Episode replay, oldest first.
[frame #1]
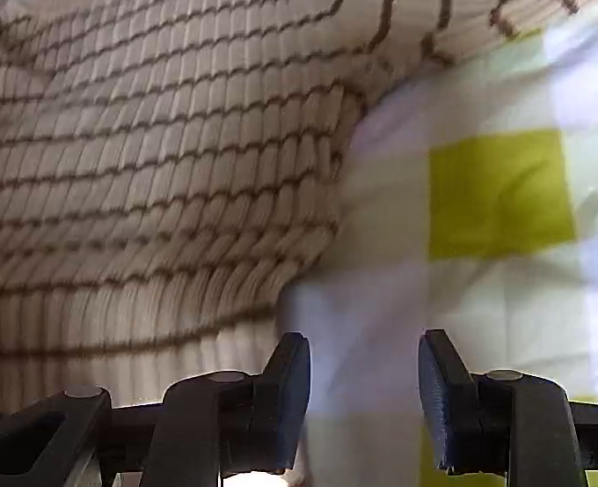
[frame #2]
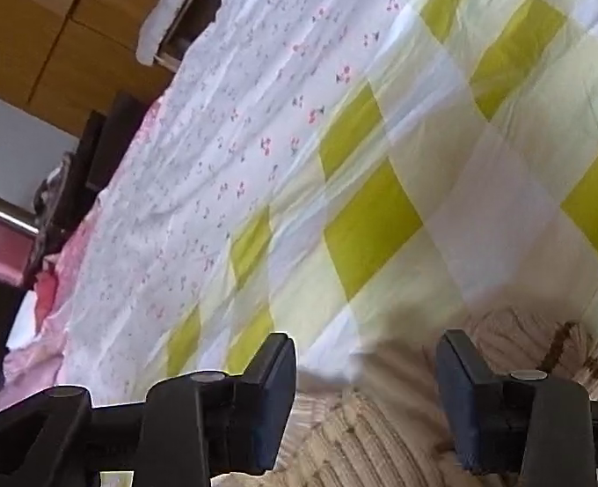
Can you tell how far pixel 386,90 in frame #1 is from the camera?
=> approx. 29.3 cm
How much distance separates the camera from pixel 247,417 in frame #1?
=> approx. 9.6 cm
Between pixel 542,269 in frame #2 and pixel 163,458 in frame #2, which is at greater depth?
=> pixel 542,269 in frame #2
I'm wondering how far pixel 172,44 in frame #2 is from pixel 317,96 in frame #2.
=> approx. 153.5 cm
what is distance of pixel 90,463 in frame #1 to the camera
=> approx. 7.9 cm
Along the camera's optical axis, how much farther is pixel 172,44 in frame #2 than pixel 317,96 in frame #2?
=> approx. 140.3 cm
